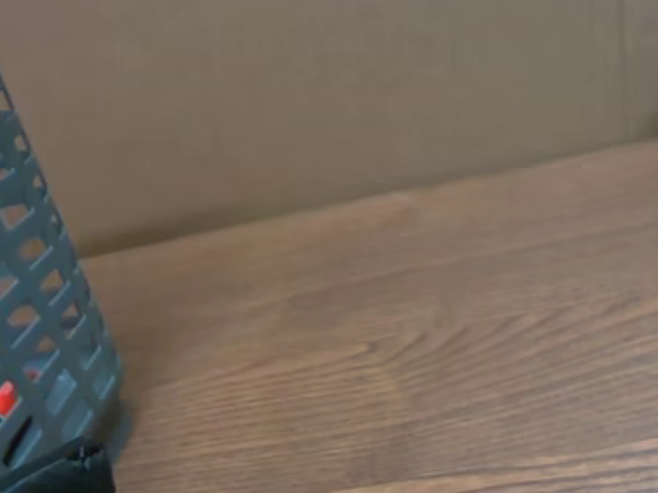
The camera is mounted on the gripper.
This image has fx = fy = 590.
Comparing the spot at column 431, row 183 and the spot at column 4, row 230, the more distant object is the spot at column 431, row 183.
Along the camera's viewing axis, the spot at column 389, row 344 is 40.4 centimeters out.
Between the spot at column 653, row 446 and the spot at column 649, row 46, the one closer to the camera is the spot at column 653, row 446.
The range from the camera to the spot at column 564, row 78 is 55.8 centimeters.
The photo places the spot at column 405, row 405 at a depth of 34.7 centimeters.
